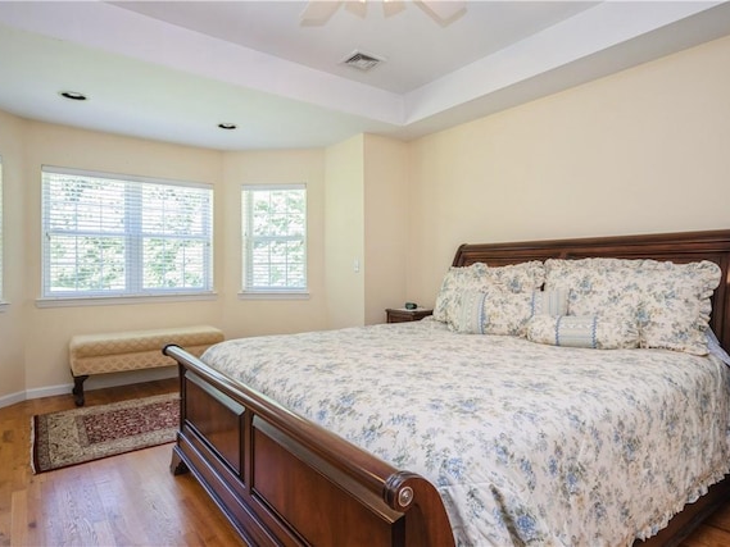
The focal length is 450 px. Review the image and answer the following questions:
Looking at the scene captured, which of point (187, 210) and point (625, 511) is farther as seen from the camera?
point (187, 210)

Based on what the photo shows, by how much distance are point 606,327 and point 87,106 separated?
4.07 m

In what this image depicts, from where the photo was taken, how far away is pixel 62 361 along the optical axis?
4230mm

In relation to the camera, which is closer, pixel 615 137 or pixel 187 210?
pixel 615 137

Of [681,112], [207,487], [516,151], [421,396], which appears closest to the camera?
[421,396]

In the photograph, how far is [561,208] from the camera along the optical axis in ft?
10.8

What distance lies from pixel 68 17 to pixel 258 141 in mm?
2185

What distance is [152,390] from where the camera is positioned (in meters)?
4.34

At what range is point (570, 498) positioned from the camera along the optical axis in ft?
4.09

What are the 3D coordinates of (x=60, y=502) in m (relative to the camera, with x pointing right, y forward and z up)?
(-1.53, 2.26, -1.15)

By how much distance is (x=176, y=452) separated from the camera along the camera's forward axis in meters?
2.57

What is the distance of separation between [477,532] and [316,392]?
0.74 m

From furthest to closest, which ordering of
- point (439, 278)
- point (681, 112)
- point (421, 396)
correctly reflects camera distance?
1. point (439, 278)
2. point (681, 112)
3. point (421, 396)

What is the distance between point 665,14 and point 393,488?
2.84m

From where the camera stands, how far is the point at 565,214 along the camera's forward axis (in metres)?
3.28

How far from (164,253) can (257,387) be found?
3.42m

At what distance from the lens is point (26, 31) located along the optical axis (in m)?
2.46

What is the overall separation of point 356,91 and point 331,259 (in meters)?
1.76

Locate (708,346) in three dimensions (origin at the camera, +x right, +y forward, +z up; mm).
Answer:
(1681, 2161, -357)

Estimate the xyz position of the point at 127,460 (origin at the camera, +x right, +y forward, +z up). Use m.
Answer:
(-1.46, 2.77, -1.15)

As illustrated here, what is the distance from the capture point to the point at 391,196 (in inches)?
177

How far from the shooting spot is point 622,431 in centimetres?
147

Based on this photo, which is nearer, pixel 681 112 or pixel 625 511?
pixel 625 511
